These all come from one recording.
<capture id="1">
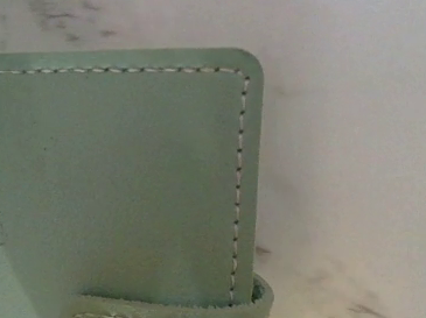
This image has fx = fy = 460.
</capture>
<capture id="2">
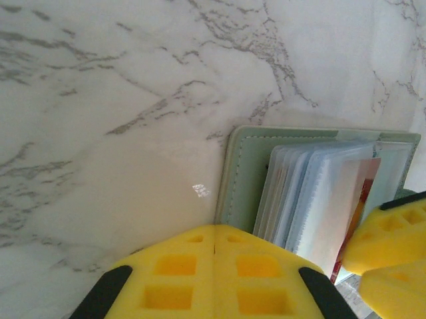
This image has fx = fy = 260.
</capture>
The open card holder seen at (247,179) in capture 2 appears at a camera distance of 0.090 metres.
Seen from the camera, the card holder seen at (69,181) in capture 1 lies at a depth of 0.078 metres.
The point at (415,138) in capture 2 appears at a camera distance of 0.178 metres.
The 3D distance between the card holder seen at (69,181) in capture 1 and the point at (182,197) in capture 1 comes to 0.020 metres.
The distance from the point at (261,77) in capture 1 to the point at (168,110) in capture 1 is 0.015 metres.
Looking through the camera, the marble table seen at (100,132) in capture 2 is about 0.060 metres away.
